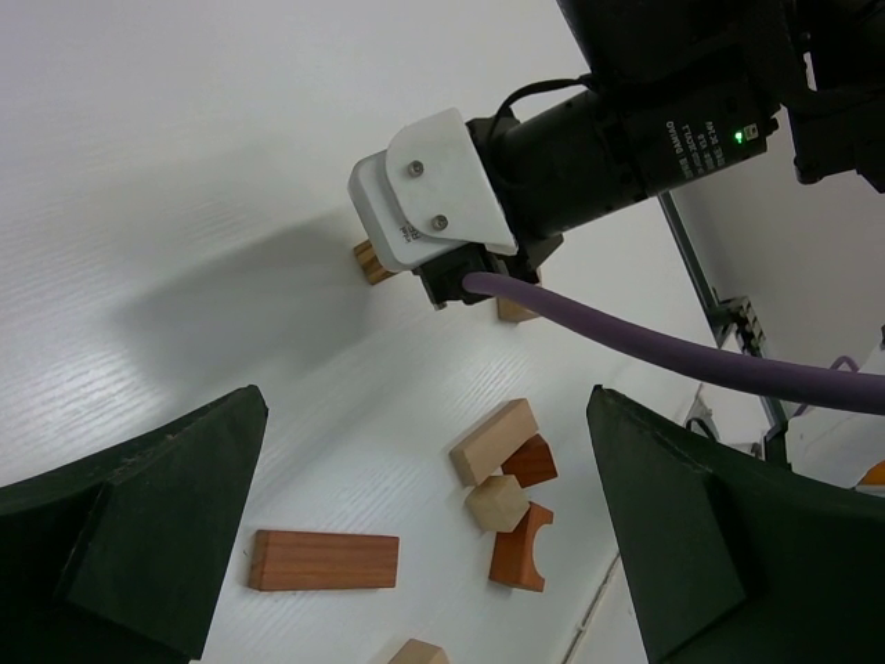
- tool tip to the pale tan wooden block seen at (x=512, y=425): 11.6 inches
